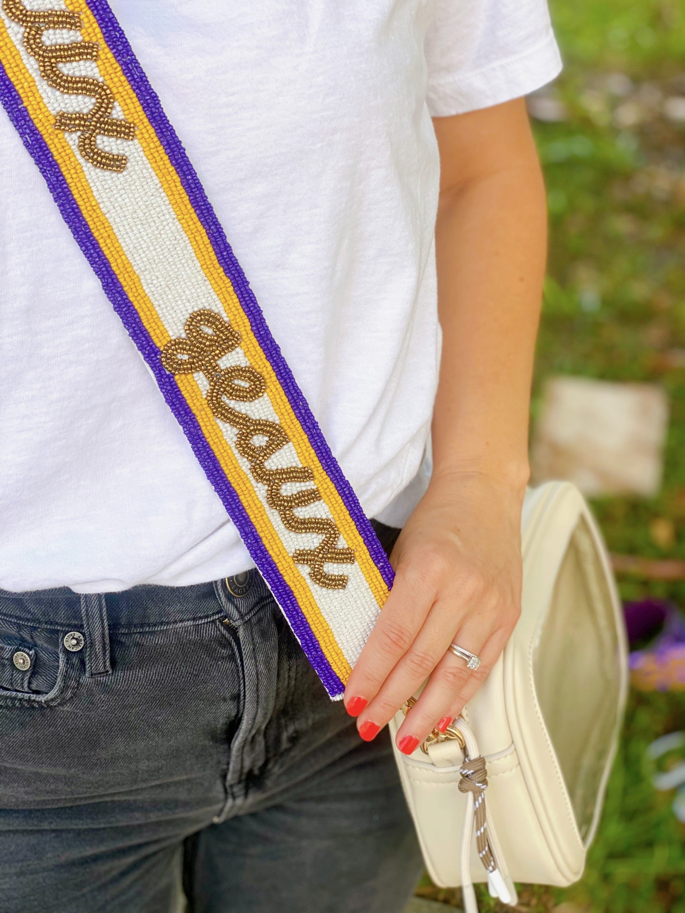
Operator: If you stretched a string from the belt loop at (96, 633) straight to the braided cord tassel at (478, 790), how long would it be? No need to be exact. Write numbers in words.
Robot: twenty-two centimetres
